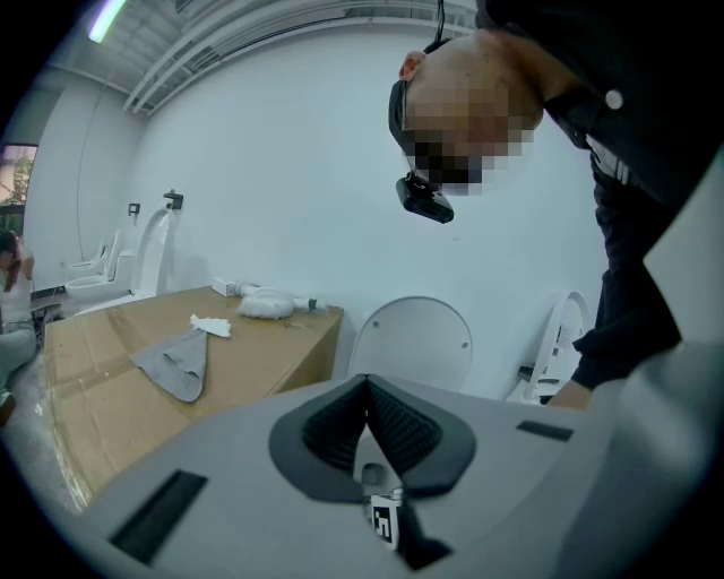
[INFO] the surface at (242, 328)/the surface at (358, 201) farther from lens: surface at (358, 201)
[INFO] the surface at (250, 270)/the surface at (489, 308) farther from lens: surface at (250, 270)
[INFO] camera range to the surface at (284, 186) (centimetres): 65.6
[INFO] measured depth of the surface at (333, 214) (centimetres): 65.0
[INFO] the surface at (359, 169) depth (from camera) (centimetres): 60.9
